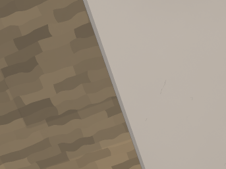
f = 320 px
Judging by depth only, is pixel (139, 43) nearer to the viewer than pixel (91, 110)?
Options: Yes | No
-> Yes
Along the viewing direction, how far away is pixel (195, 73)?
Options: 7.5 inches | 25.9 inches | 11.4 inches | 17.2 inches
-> 7.5 inches
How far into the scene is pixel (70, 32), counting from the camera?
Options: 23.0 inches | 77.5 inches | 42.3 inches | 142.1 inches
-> 42.3 inches
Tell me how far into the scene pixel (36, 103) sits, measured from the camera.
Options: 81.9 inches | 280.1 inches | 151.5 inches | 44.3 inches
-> 44.3 inches
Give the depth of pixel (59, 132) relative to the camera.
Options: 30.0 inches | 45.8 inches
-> 45.8 inches
